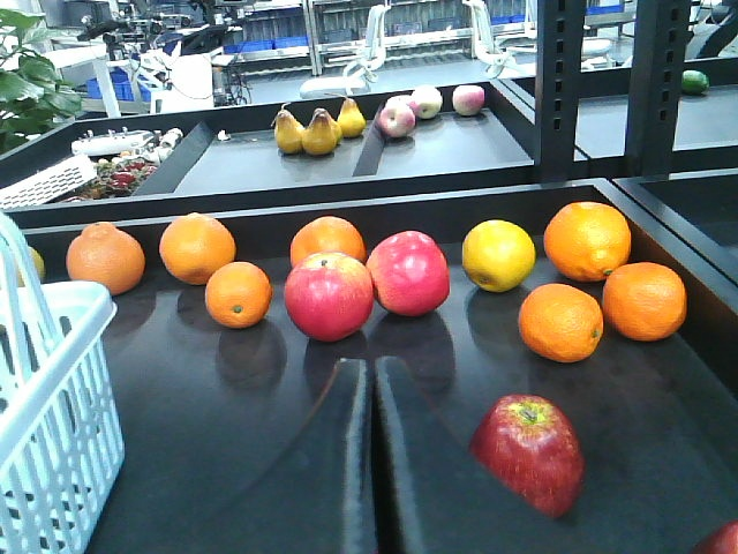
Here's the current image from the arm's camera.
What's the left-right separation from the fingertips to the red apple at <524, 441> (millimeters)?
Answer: 100mm to the right to line up with the red apple at <524, 441>.
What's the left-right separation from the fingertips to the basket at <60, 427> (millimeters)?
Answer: 189mm to the left to line up with the basket at <60, 427>.
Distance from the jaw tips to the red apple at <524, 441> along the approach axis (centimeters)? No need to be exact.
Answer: 19cm forward.
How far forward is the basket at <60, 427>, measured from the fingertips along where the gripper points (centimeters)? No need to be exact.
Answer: That'd be 20cm.
